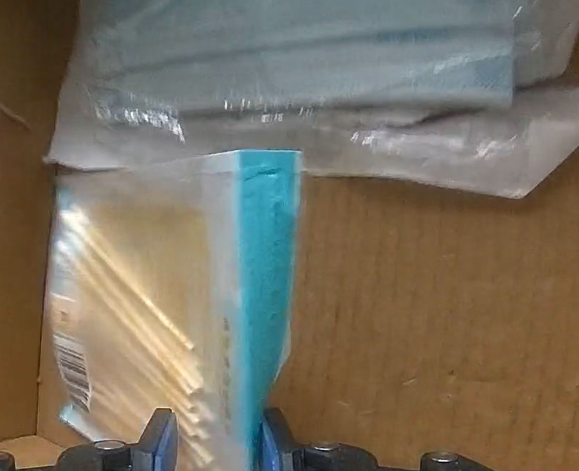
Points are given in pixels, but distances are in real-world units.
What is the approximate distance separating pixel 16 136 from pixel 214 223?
0.443 ft

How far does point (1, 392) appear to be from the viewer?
21.3 centimetres

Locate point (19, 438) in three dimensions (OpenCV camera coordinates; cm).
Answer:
(-12.8, 9.6, 22.0)

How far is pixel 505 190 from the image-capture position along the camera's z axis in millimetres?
146

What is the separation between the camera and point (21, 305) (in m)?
0.223

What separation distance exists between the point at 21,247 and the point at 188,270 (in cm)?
11.8

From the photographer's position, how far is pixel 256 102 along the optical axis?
0.176m

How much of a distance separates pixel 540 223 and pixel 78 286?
167mm

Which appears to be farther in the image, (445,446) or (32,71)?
(32,71)

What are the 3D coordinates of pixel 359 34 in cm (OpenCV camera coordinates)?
(2.3, -6.2, 15.8)

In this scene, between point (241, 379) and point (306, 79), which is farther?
point (306, 79)

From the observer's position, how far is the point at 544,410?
0.139 m

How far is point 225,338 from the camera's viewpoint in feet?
0.452

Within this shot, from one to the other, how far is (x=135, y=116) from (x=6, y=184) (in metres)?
0.069

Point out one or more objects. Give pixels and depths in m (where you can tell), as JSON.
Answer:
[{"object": "cotton-swab bag", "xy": [174, 317]}, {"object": "cardboard box", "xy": [545, 306], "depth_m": 0.143}]

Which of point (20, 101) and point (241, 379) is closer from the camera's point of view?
point (241, 379)

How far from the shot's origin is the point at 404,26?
0.498 feet

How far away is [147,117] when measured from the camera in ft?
0.655
